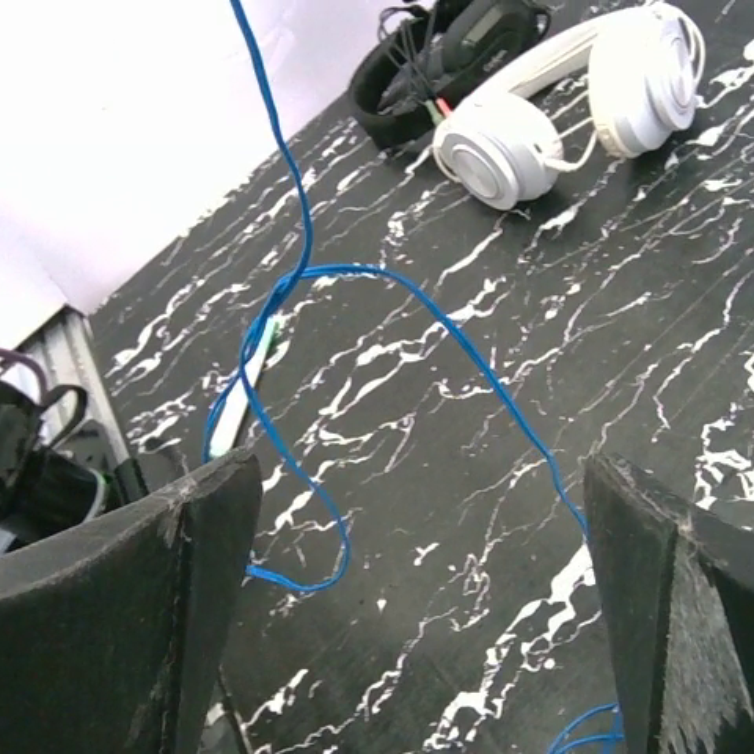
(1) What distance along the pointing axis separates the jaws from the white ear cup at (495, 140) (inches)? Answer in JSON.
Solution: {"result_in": 12.7}
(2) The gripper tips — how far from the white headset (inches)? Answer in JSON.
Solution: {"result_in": 14.4}
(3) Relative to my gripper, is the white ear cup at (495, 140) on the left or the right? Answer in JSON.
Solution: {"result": "right"}
